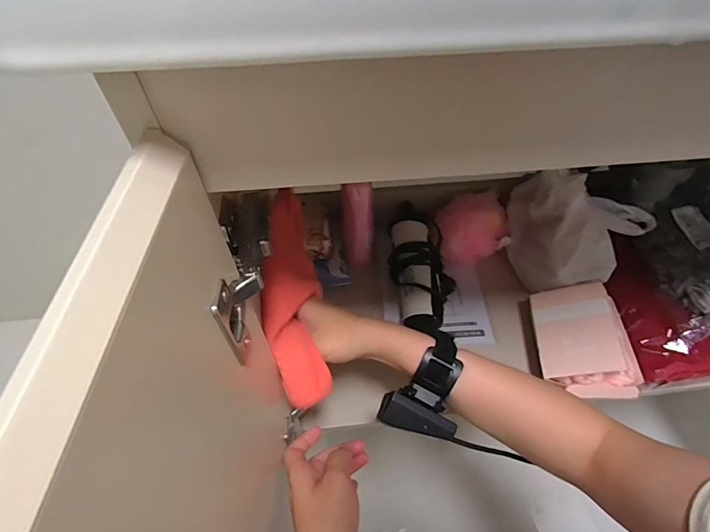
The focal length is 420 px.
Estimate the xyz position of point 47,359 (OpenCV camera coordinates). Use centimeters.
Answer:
(-8.3, 2.6, 11.5)

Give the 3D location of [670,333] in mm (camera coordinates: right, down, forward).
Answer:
(395, 85, 505)

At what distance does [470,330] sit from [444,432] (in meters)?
0.224

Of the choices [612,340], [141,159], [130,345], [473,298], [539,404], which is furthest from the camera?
[473,298]

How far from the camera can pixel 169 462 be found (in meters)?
0.314

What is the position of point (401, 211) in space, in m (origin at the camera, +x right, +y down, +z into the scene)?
(0.071, -0.080, 0.640)

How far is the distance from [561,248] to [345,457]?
0.374 m

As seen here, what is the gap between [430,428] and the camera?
1.217 ft

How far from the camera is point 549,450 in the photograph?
1.106 feet

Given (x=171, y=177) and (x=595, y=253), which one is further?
(x=595, y=253)

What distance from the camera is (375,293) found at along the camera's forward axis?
61.2 centimetres

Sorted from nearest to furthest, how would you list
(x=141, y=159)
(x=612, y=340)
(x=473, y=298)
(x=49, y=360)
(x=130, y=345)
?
(x=49, y=360), (x=141, y=159), (x=130, y=345), (x=612, y=340), (x=473, y=298)

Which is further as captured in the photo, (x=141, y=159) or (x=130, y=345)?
(x=130, y=345)

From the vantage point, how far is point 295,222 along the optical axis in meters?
0.417

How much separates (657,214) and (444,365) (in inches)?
16.63

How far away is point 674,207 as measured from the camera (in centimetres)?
59.0

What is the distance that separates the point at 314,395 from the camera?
0.350m

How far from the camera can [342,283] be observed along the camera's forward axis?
0.617 m

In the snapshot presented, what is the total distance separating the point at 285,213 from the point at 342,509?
25.4 centimetres

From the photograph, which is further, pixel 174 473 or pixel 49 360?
pixel 174 473

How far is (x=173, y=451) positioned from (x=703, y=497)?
1.188ft

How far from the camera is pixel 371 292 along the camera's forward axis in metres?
0.613

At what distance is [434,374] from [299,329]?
126mm
